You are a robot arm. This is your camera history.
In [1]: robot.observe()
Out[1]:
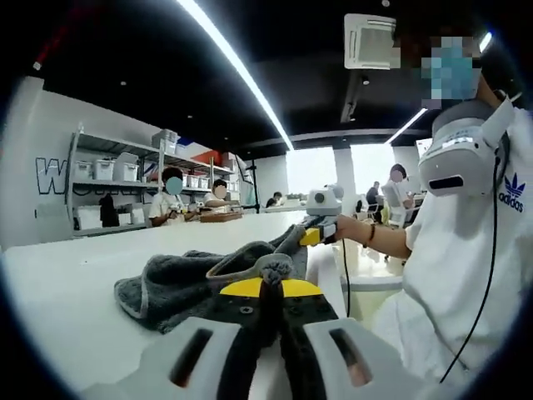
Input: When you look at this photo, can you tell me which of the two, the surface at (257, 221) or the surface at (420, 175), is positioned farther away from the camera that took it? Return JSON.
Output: {"estimate": "surface at (420, 175)"}
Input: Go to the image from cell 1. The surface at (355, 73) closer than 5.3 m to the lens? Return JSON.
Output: {"estimate": true}
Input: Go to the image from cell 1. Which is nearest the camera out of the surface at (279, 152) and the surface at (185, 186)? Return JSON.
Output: {"estimate": "surface at (185, 186)"}
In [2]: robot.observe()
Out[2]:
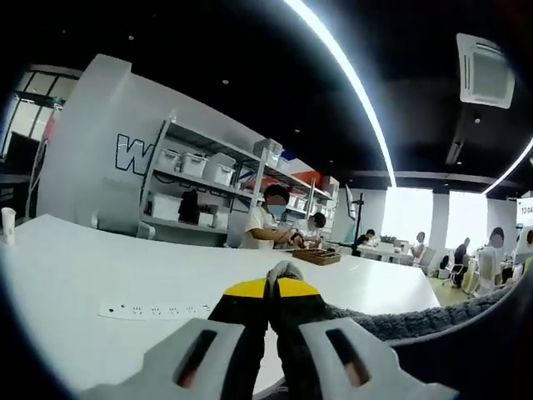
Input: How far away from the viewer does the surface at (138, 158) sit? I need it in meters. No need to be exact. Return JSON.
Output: {"estimate_m": 1.8}
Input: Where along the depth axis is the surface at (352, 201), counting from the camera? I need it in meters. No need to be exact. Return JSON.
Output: {"estimate_m": 1.9}
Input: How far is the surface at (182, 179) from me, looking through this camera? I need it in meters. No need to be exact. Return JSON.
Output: {"estimate_m": 2.3}
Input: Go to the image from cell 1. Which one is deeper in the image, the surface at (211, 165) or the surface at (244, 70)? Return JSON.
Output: {"estimate": "surface at (211, 165)"}
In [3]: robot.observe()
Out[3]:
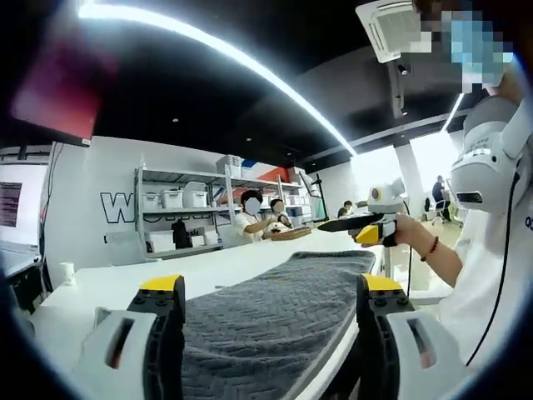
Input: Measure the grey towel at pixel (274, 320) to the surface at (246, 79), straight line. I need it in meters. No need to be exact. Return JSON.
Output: {"estimate_m": 2.7}
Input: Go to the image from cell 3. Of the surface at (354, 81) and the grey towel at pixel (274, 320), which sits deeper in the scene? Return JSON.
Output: {"estimate": "surface at (354, 81)"}
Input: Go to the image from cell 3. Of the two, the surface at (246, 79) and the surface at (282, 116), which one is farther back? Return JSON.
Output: {"estimate": "surface at (282, 116)"}
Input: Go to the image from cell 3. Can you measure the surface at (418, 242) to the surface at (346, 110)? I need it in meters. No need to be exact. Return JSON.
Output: {"estimate_m": 3.8}
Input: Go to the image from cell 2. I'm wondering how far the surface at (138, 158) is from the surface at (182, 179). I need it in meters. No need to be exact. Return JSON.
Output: {"estimate_m": 0.7}
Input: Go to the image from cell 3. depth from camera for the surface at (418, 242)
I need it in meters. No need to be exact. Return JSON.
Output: {"estimate_m": 0.3}
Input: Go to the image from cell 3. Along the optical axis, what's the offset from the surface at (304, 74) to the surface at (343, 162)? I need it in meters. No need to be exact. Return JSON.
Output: {"estimate_m": 3.7}
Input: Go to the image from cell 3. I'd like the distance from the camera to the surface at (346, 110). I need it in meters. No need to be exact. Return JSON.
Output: {"estimate_m": 3.2}
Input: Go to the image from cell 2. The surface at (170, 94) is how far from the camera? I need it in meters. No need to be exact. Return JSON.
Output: {"estimate_m": 2.0}
